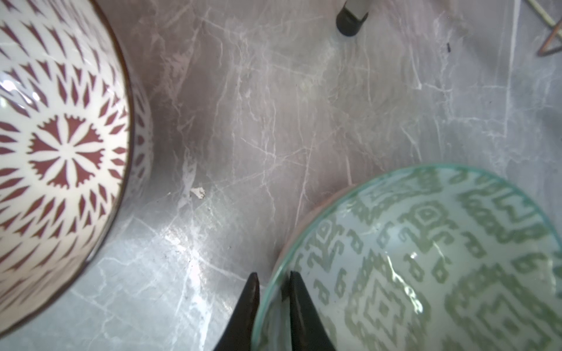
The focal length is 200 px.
What's the z-distance of point (325, 89) from the camera in cm? Leave out the unit.
Answer: 12.3
How much further from the lens than point (69, 77) is point (219, 323) in cm? Leave out the unit.
Answer: 2.2
How far back from the lens is point (236, 224) in cm? Leave out the unit.
Answer: 11.6
What depth would a depth sensor at the camera report for point (389, 71) in cm? Leave out the unit.
Answer: 12.7
